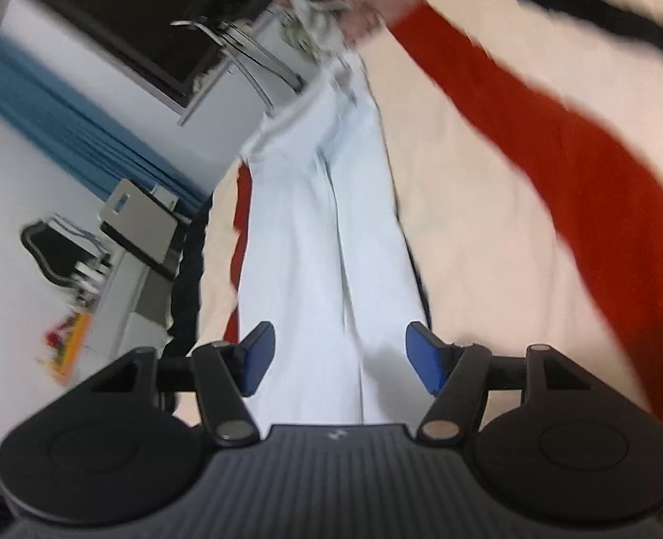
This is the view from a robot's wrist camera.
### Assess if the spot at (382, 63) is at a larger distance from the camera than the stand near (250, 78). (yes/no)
no

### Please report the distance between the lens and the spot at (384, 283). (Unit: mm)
~275 millimeters

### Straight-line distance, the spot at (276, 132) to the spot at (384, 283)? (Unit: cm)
~42.5 centimeters

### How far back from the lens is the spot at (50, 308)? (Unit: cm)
~127.5 centimeters

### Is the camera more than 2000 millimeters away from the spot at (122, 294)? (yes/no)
no

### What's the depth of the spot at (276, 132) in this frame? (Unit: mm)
~585 millimeters

